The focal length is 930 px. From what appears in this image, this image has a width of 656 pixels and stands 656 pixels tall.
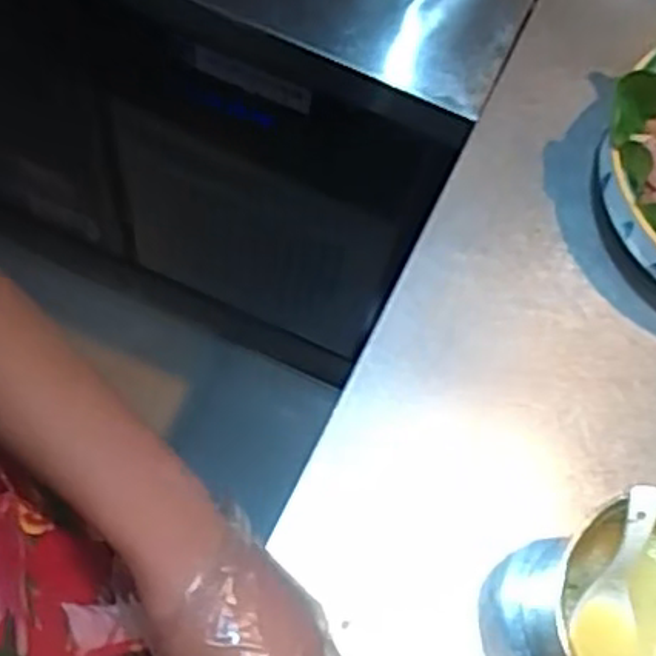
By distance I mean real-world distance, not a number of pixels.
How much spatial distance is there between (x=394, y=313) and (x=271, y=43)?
0.250 metres

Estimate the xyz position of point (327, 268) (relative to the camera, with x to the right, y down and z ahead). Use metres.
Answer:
(-0.003, -0.070, 1.131)

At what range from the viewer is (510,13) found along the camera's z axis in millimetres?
767

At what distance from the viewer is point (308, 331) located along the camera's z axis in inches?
51.97

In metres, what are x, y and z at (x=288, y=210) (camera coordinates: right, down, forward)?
(-0.045, -0.128, 1.036)

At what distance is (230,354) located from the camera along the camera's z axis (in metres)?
1.433

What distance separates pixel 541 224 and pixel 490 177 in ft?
0.174

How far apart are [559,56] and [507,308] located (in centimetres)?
23.7

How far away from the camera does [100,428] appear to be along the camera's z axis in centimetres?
42.6

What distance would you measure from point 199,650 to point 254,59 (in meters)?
0.529

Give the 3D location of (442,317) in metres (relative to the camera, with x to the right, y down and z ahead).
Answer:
(0.081, -0.006, 0.673)

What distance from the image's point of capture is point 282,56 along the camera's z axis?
0.764 m

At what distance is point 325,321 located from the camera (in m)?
1.271

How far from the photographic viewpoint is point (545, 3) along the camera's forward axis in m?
0.801

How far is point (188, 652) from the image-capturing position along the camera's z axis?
0.411 metres

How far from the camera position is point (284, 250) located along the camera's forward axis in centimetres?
112.7
